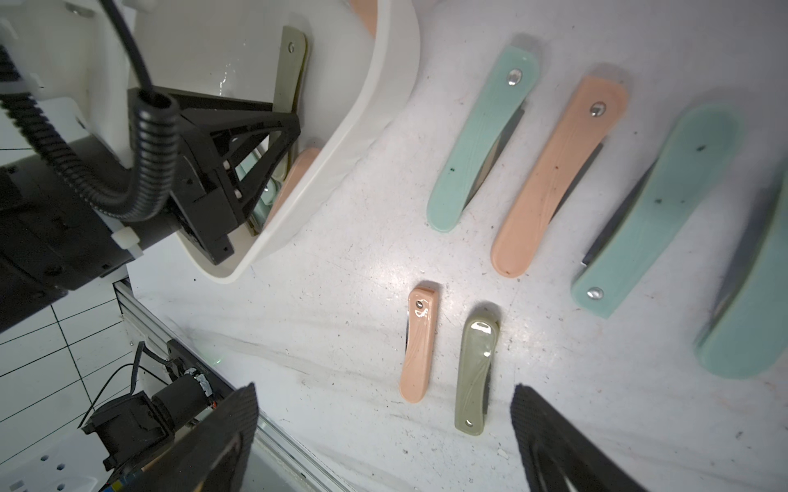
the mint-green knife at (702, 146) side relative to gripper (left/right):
right
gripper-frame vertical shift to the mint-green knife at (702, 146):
7.2 centimeters up
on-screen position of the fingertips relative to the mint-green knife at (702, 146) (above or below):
below
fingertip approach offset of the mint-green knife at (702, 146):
5.6 centimeters
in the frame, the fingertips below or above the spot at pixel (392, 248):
below
